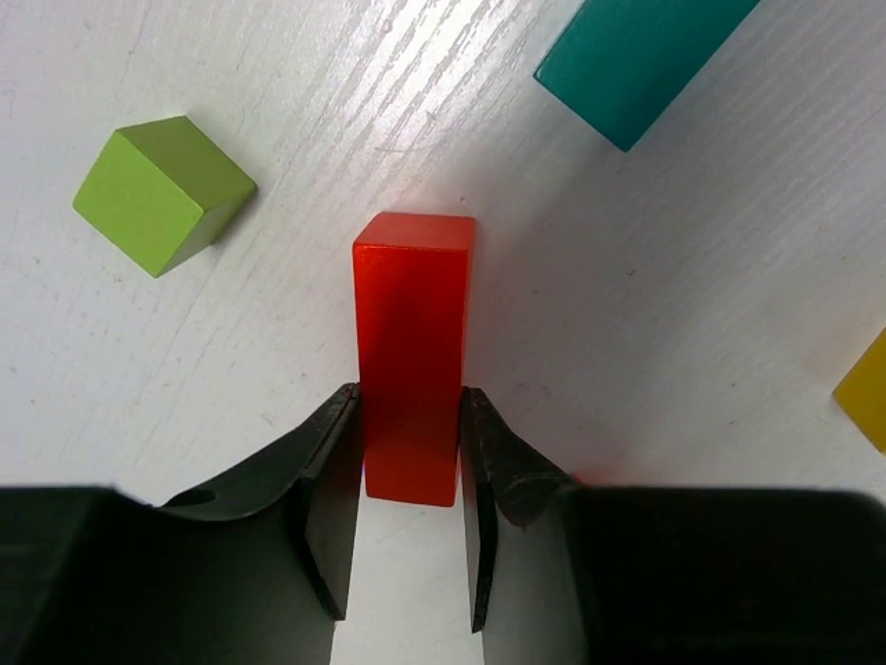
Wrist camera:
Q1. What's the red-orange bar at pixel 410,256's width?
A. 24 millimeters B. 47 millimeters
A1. A

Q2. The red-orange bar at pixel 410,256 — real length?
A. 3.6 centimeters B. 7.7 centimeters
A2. B

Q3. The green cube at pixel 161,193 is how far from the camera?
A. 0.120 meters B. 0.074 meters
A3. A

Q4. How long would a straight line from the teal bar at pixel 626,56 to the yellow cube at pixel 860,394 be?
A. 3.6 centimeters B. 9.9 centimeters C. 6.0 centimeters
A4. B

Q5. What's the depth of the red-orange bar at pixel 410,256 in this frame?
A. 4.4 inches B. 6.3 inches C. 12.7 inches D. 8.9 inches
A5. A

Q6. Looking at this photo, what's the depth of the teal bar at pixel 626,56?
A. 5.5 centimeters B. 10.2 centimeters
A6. B

